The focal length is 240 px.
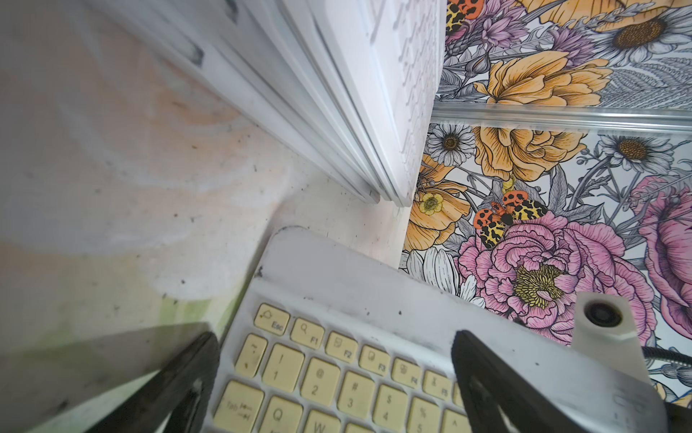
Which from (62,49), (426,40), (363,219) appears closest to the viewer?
(62,49)

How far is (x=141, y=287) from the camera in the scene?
0.225ft

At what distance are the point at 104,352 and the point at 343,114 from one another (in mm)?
98

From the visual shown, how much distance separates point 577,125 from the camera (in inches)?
22.01

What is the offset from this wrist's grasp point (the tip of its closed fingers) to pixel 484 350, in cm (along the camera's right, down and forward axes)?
(4.9, -0.7, -1.5)

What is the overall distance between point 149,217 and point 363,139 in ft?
0.265

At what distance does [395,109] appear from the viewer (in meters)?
0.119

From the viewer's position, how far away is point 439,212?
2.128 feet

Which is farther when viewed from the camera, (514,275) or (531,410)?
(514,275)

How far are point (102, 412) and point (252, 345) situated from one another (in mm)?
45

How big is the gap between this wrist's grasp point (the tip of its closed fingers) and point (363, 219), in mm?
160

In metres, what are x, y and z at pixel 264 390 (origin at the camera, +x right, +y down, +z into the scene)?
(-0.030, 0.069, 0.098)

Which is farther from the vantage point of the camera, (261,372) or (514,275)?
(514,275)

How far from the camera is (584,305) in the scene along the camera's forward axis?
0.225 metres

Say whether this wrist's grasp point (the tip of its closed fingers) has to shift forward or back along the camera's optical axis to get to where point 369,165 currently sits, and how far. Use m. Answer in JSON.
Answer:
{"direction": "forward", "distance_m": 0.052}

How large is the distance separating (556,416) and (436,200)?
25.12 inches

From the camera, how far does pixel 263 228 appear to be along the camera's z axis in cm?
11.1

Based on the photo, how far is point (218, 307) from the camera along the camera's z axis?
0.096 metres

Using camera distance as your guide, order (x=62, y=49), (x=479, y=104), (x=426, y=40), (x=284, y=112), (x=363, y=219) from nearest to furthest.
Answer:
(x=62, y=49), (x=284, y=112), (x=426, y=40), (x=363, y=219), (x=479, y=104)

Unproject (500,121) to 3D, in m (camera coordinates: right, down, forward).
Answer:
(0.413, -0.211, 0.617)

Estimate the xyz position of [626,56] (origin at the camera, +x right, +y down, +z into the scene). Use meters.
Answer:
(0.491, -0.243, 0.412)

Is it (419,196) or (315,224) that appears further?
(419,196)

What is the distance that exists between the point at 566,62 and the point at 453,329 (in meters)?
0.588

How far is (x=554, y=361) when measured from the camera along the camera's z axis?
0.412ft

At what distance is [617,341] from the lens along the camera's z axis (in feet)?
0.655

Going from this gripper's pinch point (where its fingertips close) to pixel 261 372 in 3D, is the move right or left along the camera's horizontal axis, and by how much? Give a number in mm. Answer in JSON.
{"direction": "left", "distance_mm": 32}

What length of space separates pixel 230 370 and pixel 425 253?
2.019ft
